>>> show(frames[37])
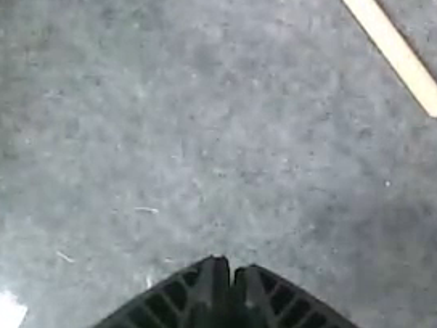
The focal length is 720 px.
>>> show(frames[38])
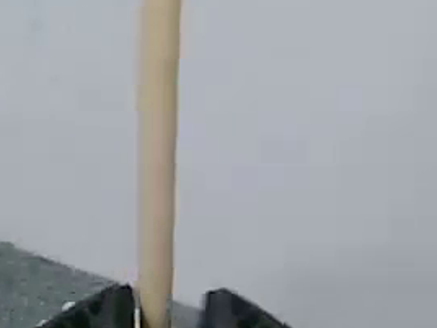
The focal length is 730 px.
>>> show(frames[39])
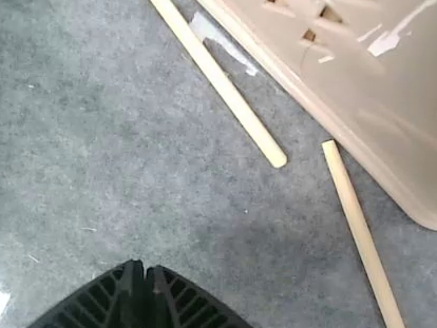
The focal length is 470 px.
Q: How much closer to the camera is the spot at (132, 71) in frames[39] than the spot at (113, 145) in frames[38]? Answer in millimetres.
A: 230
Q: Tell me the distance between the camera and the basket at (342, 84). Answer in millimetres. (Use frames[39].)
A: 149
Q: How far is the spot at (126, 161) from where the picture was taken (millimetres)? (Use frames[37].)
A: 174
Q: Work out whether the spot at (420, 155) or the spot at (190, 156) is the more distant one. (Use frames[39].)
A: spot at (190, 156)
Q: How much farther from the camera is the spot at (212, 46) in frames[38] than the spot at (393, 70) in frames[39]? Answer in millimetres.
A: 233
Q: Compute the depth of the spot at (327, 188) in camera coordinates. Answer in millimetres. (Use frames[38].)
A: 384
